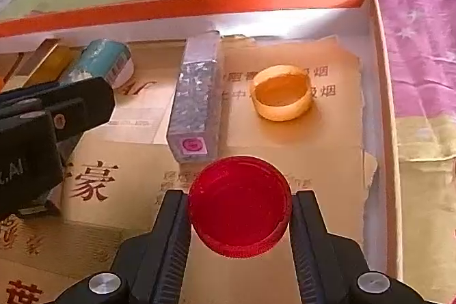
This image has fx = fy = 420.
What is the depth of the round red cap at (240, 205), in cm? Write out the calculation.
Actual span ≈ 3.1 cm
Edges: (240, 156), (240, 258)
Apparent span = 258 − 156 = 102 px
Distance from the camera = focal length × actual span ÷ apparent span = 420 × 3.1 ÷ 102 = 12.8 cm
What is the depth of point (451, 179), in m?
0.169
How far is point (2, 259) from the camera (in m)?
0.173
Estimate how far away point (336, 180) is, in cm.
17.6
